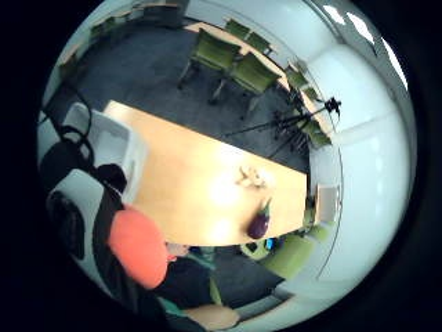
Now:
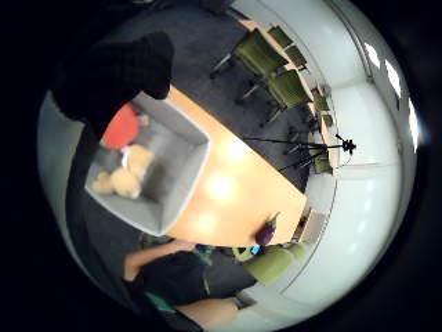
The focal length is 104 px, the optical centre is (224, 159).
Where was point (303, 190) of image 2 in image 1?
[305, 169]
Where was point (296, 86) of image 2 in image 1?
[259, 68]
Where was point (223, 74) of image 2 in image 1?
[190, 81]
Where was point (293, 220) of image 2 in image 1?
[295, 203]
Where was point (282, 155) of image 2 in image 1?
[273, 141]
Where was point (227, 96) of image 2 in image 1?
[198, 100]
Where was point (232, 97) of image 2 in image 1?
[204, 100]
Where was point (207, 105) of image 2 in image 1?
[181, 114]
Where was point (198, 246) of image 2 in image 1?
[194, 252]
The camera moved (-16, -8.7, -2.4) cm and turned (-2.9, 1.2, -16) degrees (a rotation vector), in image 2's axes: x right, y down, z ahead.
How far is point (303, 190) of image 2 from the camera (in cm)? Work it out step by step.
Match in image 1: (305, 169)
Lens distortion: too large to triangulate
Depth ≈ 225.2 cm
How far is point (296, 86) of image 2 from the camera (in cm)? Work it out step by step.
Match in image 1: (259, 68)
Lens distortion: too large to triangulate
Depth ≈ 71.6 cm
